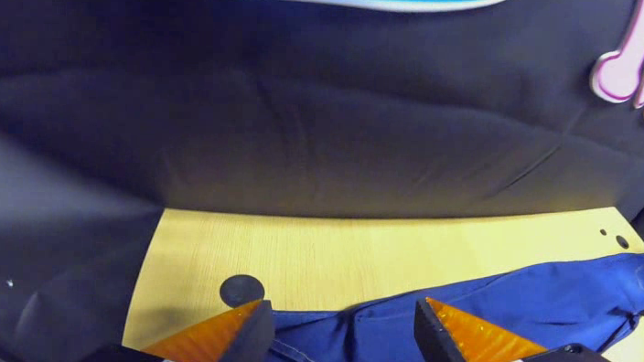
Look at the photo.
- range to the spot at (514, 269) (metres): 0.369
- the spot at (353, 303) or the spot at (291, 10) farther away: spot at (353, 303)
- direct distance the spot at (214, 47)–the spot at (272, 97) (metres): 0.059
